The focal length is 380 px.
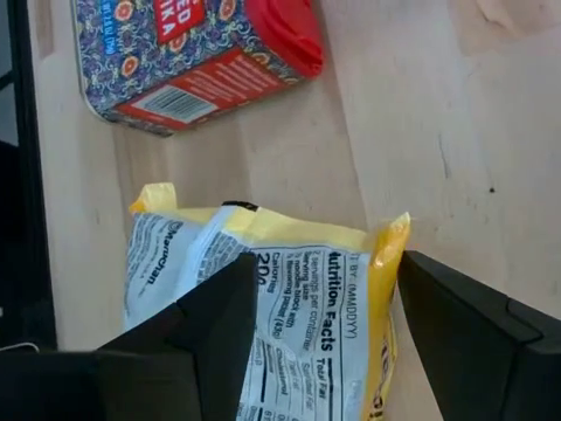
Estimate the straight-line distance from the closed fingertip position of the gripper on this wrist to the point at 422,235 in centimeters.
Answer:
3.9

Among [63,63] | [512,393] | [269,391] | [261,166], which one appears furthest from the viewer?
[63,63]

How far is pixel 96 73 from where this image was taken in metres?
0.143

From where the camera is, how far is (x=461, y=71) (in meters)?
0.124

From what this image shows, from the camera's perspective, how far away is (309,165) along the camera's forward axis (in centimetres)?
15.0

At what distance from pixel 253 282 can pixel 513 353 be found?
5.6 cm

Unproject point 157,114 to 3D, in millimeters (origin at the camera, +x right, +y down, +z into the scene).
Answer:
(-48, -38, 152)

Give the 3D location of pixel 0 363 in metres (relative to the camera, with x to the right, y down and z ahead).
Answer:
(-0.026, 0.014, 0.036)

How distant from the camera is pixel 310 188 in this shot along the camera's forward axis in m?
0.149

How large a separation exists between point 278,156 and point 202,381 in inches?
4.21

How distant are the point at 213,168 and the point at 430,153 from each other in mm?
93

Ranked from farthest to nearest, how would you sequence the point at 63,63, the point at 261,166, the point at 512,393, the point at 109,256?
the point at 63,63, the point at 109,256, the point at 261,166, the point at 512,393

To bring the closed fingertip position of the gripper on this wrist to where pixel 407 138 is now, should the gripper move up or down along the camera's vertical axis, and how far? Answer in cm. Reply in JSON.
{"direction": "up", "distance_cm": 4.3}

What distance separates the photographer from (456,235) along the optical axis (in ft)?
0.403

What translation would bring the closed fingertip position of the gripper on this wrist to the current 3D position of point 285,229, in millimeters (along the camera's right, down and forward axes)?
(-14, -12, 17)

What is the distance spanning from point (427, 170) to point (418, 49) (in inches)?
1.70

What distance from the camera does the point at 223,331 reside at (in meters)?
0.072

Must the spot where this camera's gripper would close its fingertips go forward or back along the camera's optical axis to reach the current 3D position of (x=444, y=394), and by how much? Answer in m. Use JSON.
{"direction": "back", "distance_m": 0.021}

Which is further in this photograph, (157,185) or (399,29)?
(157,185)

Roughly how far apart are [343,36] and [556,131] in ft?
0.268

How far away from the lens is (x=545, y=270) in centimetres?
11.0

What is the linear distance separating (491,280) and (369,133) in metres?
0.064

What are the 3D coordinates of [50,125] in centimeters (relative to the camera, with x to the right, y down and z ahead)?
(-13.5, -5.0, 23.0)

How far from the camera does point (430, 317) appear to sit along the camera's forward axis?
3.60 inches

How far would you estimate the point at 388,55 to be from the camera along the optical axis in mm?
136

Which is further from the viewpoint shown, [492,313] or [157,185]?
[157,185]

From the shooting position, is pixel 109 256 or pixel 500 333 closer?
pixel 500 333
